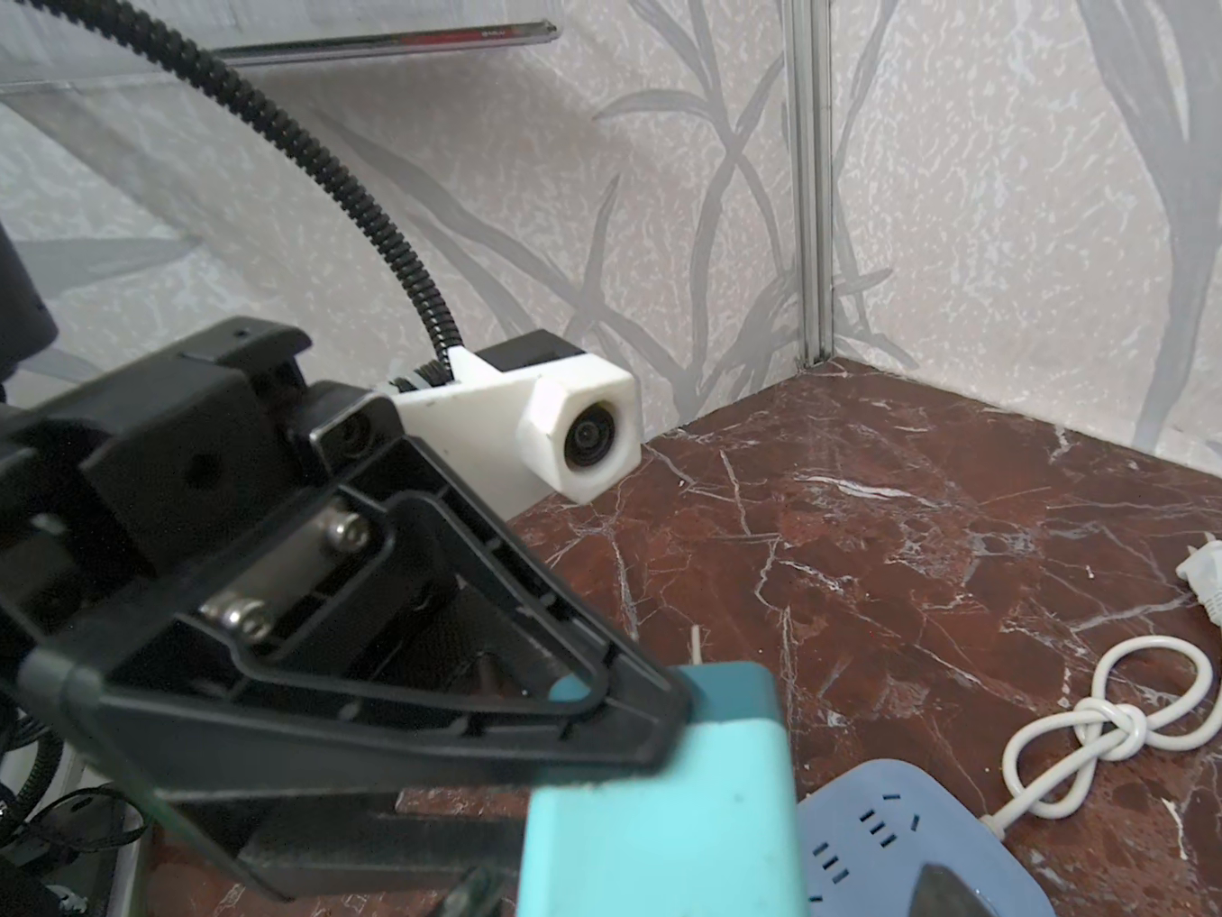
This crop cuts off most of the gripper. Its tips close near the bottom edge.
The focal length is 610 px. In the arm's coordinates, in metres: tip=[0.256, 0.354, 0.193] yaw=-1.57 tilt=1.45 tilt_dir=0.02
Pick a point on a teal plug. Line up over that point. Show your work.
Teal plug: at (661, 862)
Going straight down, the gripper lands at: (691, 894)
Gap right in the image: about -0.002 m
Gap up in the image: about -0.004 m
Image right, in the arm's axes = (cos(yaw), sin(yaw)) = (cos(-1.57), sin(-1.57)) = (0.001, -1.000)
Image up, in the arm's axes = (-sin(yaw), cos(yaw)) = (1.000, 0.001)
Move = gap right * image right + gap up * image up = -0.002 * (0.001, -1.000) + (-0.004) * (1.000, 0.001) = (-0.004, 0.002) m
Goal = tip + move = (0.256, 0.354) + (-0.004, 0.002) = (0.252, 0.356) m
Length of the move = sqrt((-0.004)^2 + 0.002^2) = 0.004 m
Already lined up (within 0.02 m)? 0.004 < 0.02, so yes
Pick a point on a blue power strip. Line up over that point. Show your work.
Blue power strip: at (886, 830)
Going straight down, the gripper lands at: (691, 894)
Gap right in the image: about 0.060 m
Gap up in the image: about 0.100 m
Image right, in the arm's axes = (cos(yaw), sin(yaw)) = (cos(-1.57), sin(-1.57)) = (0.001, -1.000)
Image up, in the arm's axes = (-sin(yaw), cos(yaw)) = (1.000, 0.001)
Move = gap right * image right + gap up * image up = 0.060 * (0.001, -1.000) + 0.100 * (1.000, 0.001) = (0.100, -0.060) m
Goal = tip + move = (0.256, 0.354) + (0.100, -0.060) = (0.356, 0.294) m
Length of the move = sqrt(0.100^2 + (-0.060)^2) = 0.117 m
Already lined up (within 0.02 m)? 0.117 >= 0.02, so no
